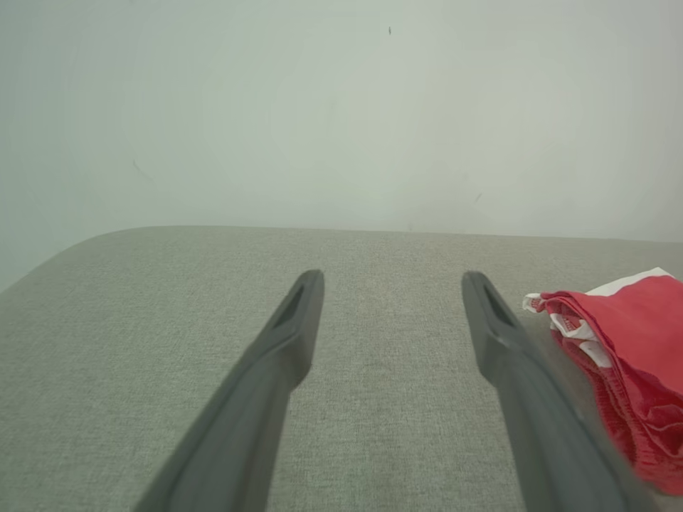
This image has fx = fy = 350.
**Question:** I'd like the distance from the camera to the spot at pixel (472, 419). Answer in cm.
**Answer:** 20.6 cm

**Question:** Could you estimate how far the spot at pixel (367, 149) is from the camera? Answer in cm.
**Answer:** 59.7 cm

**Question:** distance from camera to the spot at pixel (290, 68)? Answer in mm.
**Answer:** 546 mm

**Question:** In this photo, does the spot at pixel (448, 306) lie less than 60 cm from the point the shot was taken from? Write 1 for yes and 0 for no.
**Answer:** 1

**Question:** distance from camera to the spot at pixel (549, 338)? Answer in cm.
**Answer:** 25.9 cm

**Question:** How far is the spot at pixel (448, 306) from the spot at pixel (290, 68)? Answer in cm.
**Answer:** 44.7 cm

